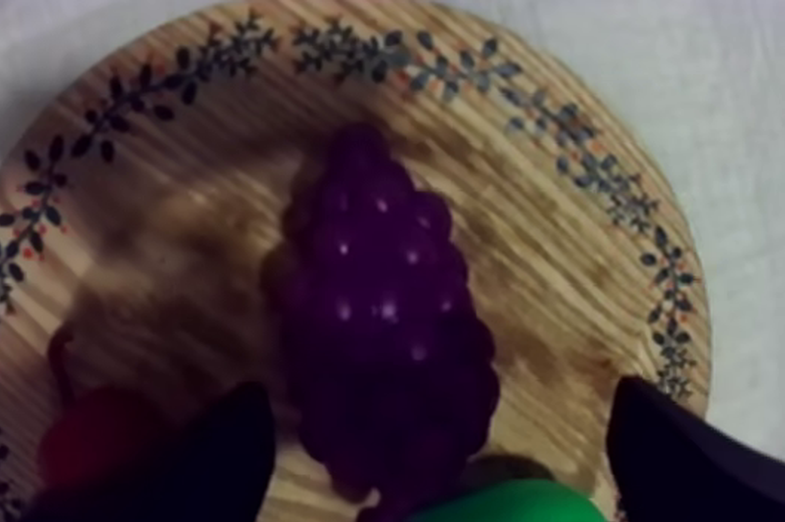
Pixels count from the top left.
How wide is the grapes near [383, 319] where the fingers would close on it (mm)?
61 mm
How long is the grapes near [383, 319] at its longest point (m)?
0.104 m
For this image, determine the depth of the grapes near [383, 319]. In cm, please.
16.0 cm
